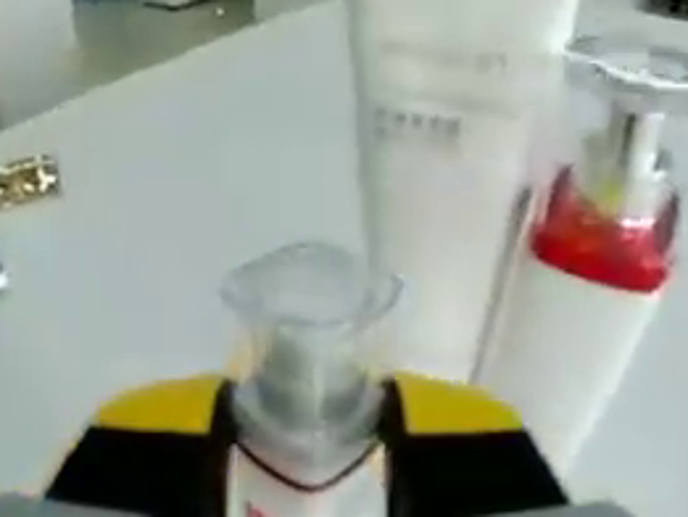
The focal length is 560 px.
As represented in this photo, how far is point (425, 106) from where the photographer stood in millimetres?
128

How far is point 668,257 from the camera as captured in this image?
11.6 cm

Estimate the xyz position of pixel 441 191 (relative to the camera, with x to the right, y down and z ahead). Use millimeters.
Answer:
(25, -17, 138)

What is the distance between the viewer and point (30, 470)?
0.197m

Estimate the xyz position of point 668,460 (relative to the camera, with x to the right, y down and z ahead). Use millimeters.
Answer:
(139, 96, 201)

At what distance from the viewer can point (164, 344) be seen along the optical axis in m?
0.261

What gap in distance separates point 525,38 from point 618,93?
0.080ft

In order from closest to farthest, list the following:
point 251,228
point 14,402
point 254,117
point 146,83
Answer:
point 14,402
point 251,228
point 254,117
point 146,83

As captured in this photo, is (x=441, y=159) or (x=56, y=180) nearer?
(x=441, y=159)

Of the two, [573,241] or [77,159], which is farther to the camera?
[77,159]

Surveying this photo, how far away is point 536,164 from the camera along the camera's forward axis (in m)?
0.129

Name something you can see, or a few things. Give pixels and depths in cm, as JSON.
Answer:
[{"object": "white pump bottle", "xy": [307, 341], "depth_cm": 9.5}, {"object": "red collar", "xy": [594, 267], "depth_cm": 12.1}, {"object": "white tube", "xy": [459, 149], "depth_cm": 13.1}]

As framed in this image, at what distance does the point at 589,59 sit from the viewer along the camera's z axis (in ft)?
0.355

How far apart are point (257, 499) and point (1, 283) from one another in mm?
245

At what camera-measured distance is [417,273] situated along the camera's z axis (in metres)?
0.152

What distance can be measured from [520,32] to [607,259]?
56 mm

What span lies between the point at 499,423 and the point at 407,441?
18 mm

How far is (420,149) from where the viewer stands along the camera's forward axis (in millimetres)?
135
